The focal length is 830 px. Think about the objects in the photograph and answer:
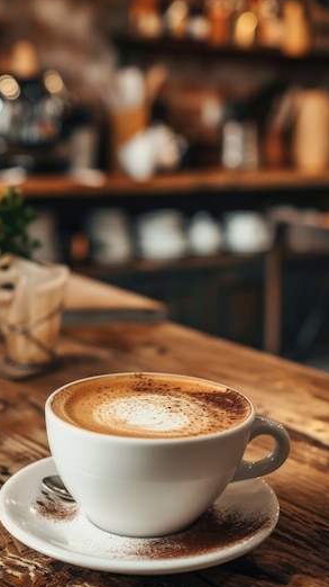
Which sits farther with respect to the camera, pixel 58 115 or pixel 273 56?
pixel 273 56

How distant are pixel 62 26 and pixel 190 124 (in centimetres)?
89

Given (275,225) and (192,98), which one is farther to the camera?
(192,98)

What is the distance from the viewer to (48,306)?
113 cm

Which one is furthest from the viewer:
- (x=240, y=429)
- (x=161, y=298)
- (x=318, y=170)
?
(x=318, y=170)

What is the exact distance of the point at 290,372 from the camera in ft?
3.89

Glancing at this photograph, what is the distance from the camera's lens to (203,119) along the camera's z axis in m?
4.56

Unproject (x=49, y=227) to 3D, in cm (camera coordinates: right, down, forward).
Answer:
(-50, -28, 358)

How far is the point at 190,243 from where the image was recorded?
3.99m

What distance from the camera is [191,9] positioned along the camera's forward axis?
4149 mm

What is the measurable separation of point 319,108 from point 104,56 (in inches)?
47.6

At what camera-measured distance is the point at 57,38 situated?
4012 mm

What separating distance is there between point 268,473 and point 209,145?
3.86 metres

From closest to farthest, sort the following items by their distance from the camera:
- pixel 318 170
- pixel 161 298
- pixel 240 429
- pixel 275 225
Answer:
1. pixel 240 429
2. pixel 275 225
3. pixel 161 298
4. pixel 318 170

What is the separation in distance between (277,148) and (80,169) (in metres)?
1.26

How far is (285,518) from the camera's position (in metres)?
0.71

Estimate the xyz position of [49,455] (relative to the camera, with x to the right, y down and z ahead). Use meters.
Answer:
(-0.12, 0.16, 0.84)

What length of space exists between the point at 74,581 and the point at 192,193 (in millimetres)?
3793

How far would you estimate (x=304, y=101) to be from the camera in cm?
448

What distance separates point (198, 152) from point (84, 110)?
75 cm

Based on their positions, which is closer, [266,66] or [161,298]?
[161,298]

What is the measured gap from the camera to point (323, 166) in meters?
4.61

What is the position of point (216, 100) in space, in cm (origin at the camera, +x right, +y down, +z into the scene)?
(28, -106, 459)
